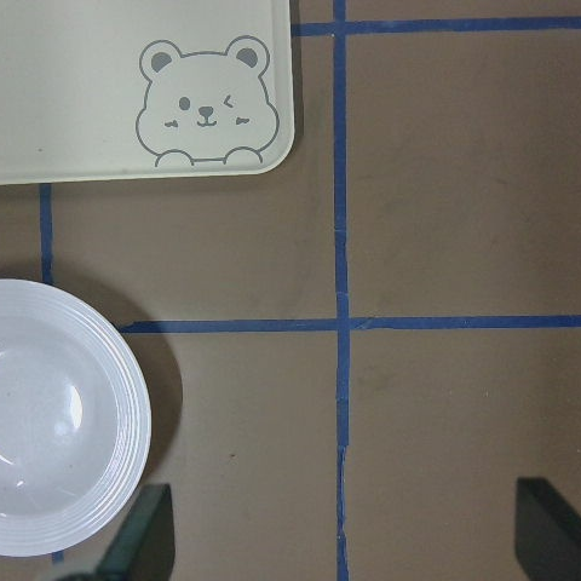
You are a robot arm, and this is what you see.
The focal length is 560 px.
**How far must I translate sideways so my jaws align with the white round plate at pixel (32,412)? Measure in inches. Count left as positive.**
9.3

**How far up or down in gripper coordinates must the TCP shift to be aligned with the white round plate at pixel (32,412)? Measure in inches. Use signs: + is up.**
-3.1

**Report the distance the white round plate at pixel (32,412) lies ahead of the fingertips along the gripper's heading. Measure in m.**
0.304

